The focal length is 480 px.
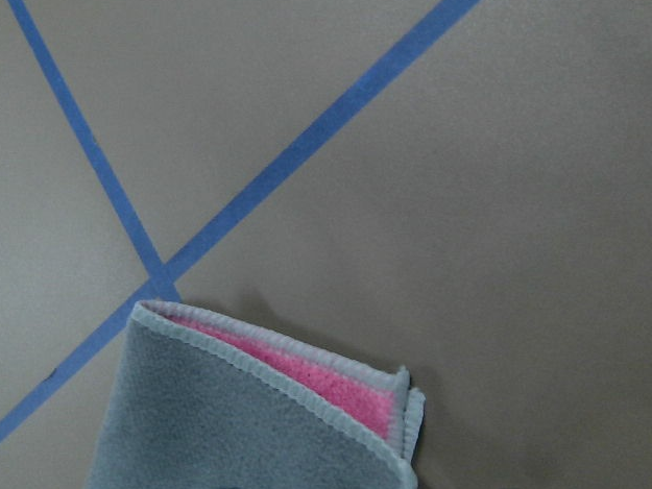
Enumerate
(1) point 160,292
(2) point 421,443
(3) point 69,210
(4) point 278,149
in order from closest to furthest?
(2) point 421,443
(4) point 278,149
(1) point 160,292
(3) point 69,210

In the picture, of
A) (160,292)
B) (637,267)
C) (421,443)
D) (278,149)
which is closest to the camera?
(637,267)

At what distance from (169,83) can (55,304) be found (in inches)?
5.26

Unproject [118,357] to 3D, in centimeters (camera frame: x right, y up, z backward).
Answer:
(-10.2, -5.5, -23.6)

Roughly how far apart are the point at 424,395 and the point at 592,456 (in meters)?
0.05

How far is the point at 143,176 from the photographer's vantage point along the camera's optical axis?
0.23m

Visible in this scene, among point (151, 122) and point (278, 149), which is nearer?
point (278, 149)

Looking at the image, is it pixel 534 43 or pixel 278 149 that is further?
pixel 278 149

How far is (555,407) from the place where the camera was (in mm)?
150

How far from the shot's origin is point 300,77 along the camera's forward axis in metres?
0.20

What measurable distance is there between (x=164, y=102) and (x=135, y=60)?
0.102ft

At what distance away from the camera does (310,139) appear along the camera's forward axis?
0.629 feet

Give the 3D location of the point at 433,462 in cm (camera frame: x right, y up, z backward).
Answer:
(3.7, -7.5, -16.7)

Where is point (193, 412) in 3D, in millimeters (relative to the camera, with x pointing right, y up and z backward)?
(-53, -67, -193)

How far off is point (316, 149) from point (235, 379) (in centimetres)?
9.5

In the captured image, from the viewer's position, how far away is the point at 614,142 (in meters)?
0.14

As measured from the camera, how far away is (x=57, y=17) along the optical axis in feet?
0.87

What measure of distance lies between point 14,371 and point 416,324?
9.35 inches

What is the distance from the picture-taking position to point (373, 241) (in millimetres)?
179

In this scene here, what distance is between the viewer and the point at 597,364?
0.15m

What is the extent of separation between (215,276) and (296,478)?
0.09 metres

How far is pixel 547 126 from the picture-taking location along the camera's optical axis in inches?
6.04

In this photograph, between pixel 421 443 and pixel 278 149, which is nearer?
pixel 421 443
